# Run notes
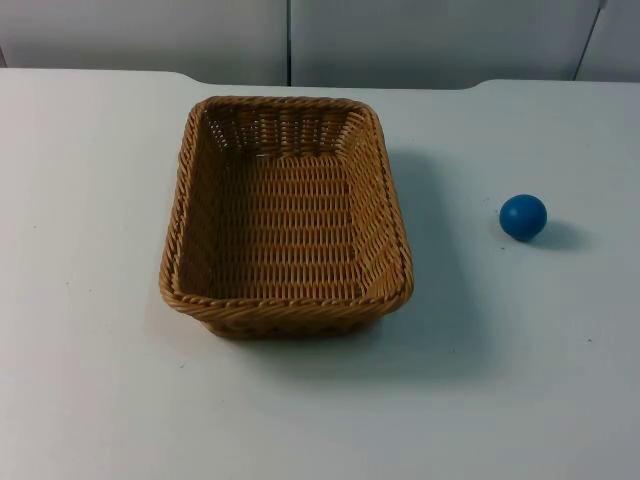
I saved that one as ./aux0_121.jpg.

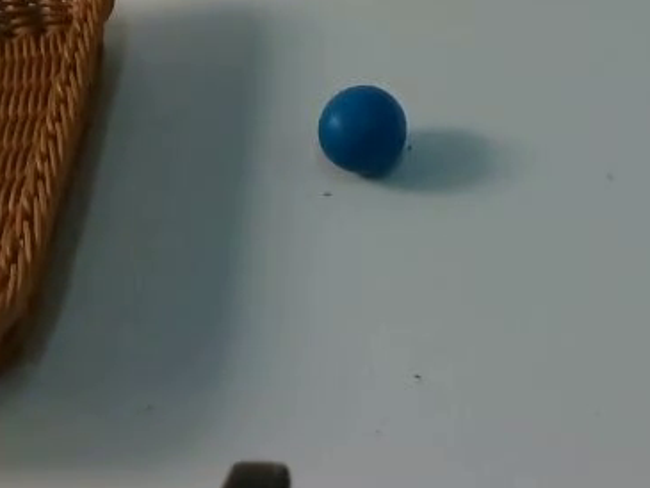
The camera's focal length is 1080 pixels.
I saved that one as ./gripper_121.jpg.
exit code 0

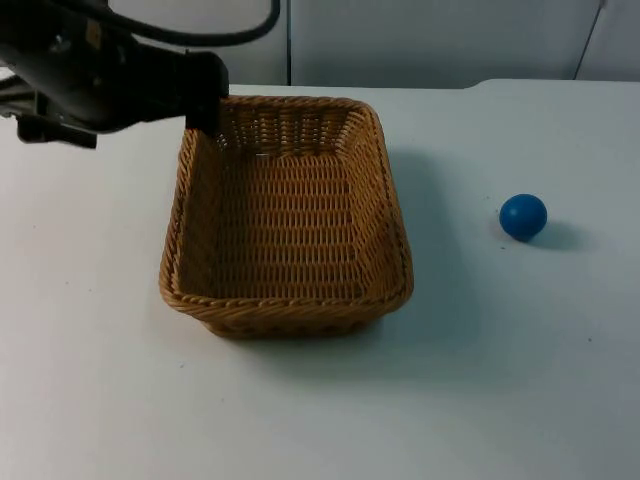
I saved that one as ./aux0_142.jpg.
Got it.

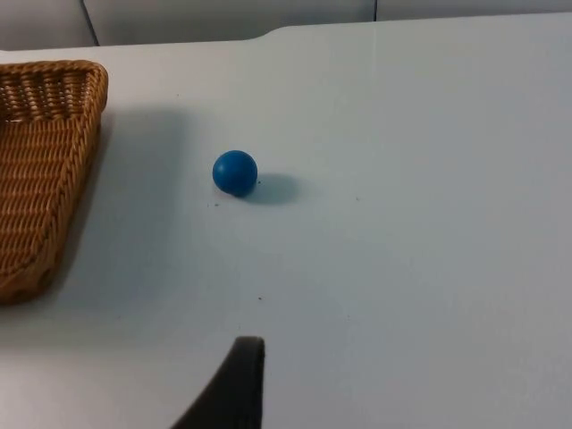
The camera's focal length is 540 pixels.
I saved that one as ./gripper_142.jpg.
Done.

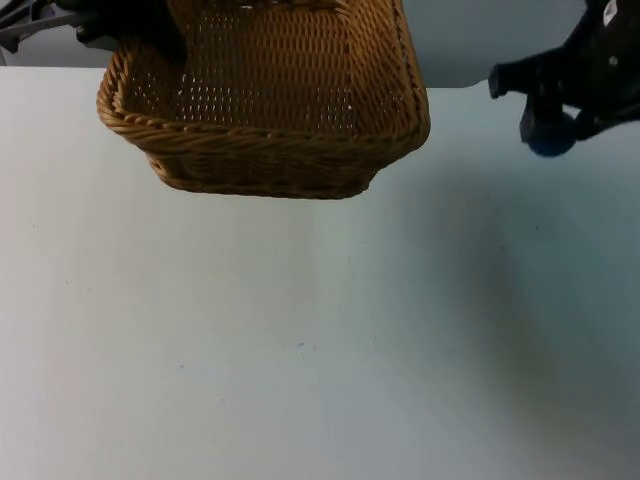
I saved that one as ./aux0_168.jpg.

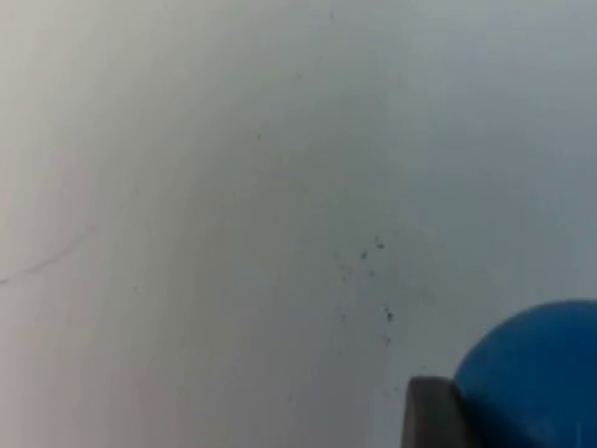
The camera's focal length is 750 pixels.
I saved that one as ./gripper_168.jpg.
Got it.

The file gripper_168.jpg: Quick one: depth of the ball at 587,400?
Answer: Somewhere near 0.112 meters.
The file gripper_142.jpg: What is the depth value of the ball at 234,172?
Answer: Somewhere near 0.506 meters.
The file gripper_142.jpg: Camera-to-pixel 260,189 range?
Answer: Pixel 260,189 sits about 0.540 meters away.
